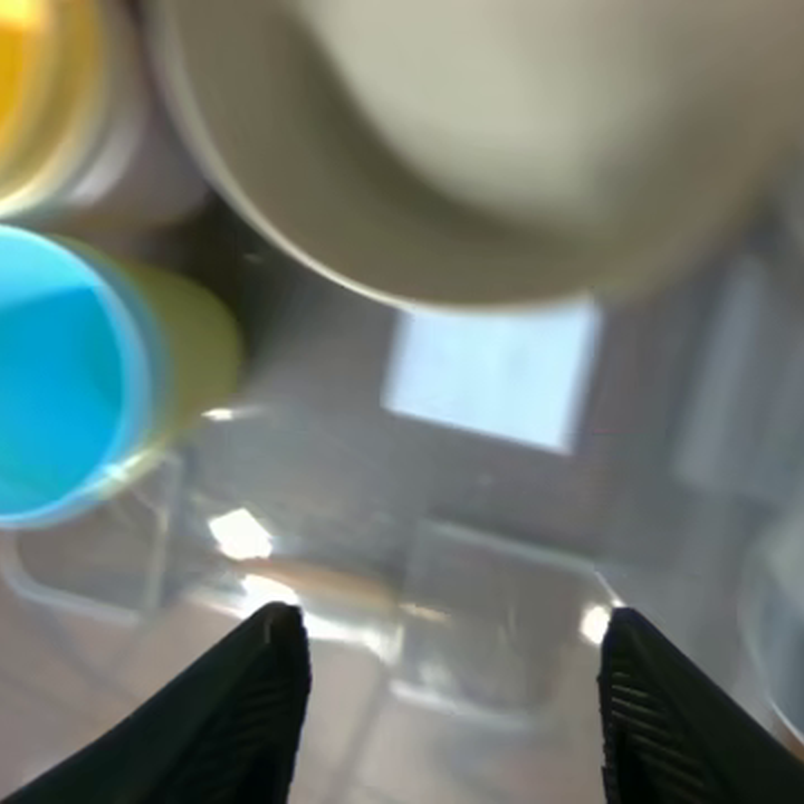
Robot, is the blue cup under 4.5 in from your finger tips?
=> no
